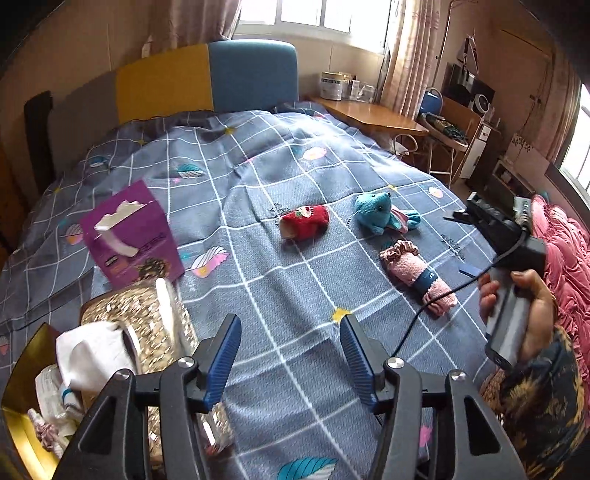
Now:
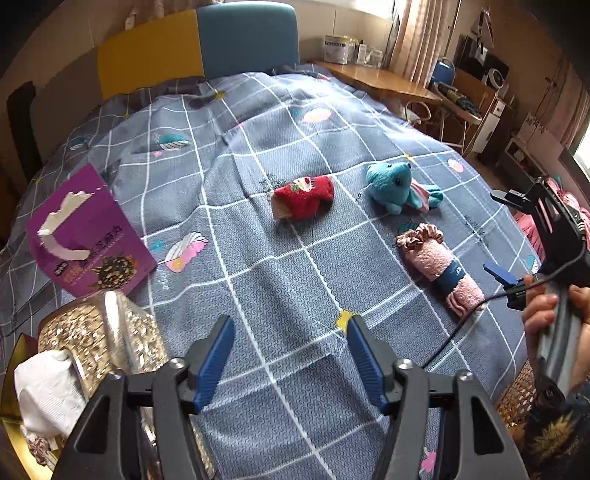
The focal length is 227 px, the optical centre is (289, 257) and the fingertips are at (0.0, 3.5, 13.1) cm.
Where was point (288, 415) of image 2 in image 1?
[296, 389]
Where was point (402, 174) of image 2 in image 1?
[383, 202]
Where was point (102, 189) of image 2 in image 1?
[154, 202]
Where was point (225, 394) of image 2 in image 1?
[244, 372]
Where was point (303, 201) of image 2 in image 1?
[304, 225]
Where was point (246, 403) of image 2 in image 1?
[261, 379]
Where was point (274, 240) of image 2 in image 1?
[281, 255]
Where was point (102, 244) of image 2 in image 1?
[148, 246]
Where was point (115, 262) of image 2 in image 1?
[154, 263]
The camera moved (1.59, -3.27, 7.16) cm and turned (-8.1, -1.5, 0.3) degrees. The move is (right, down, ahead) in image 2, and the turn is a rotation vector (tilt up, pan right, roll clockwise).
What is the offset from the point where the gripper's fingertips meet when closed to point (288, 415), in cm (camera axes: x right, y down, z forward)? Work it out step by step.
Same point in image 1: (296, 389)
Lens distortion: too large to triangulate
Estimated depth ≈ 17.9 cm
Right of the camera ≈ -0.1 cm
Down from the camera ≈ 15.2 cm
Offset = (right, down, depth) − fingertips = (-0.1, 15.2, 17.9) − (0.0, 3.5, 13.1) = (-0.1, 11.7, 4.8) cm
Would closing now pinch that exact spot? no
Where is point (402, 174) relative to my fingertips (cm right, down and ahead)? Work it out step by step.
Same point in image 1: (383, 202)
Lens distortion: too large to triangulate
Estimated depth ≈ 28.1 cm
Right of the camera ≈ 16.2 cm
Down from the camera ≈ -11.9 cm
Offset = (right, down, depth) − fingertips = (16.2, -11.9, 28.1) − (0.0, 3.5, 13.1) = (16.2, -15.4, 15.0) cm
Would closing now pinch that exact spot? no
